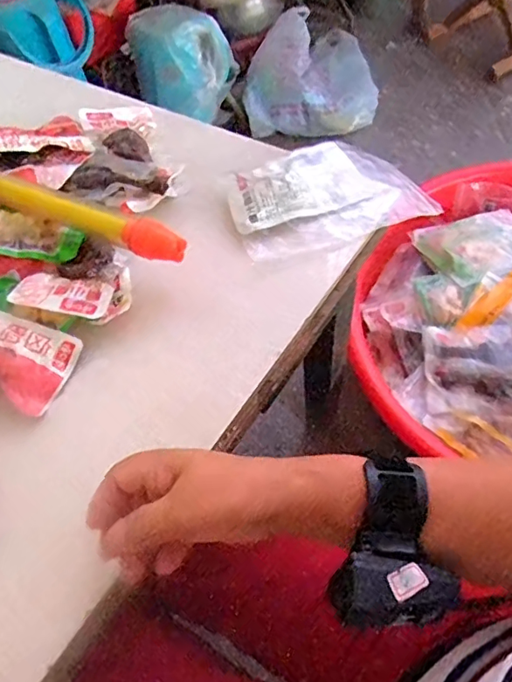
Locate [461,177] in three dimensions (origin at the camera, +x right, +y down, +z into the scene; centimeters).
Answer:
(35.6, -28.3, 92.3)

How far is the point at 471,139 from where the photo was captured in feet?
4.091

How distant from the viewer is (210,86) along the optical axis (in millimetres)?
1152

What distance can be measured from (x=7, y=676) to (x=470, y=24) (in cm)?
158.7

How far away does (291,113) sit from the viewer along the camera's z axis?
3.952 ft

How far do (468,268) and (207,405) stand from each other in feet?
1.788

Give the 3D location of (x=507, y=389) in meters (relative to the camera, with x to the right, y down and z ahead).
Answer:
(0.324, 0.063, 0.691)

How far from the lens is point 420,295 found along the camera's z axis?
2.614 ft

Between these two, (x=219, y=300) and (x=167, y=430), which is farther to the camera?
(x=219, y=300)

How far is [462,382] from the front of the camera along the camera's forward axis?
0.714m

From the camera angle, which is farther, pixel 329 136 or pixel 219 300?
pixel 329 136

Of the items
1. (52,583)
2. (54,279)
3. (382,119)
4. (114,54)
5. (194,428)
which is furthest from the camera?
(382,119)

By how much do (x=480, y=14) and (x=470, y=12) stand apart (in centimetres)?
3.4

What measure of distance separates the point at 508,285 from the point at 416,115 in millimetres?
680

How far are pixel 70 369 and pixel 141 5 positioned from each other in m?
0.995

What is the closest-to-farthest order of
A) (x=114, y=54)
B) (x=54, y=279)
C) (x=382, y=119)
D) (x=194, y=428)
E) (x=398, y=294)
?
(x=194, y=428), (x=54, y=279), (x=398, y=294), (x=114, y=54), (x=382, y=119)

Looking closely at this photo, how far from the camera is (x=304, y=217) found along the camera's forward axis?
0.495 metres

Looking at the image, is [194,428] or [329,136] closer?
[194,428]

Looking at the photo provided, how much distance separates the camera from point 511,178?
0.895 metres

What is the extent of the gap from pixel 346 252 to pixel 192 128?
9.59 inches

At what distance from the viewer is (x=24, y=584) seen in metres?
0.350

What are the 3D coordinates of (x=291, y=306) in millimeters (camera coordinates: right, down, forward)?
(30, -30, 460)

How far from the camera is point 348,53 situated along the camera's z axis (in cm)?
128.9
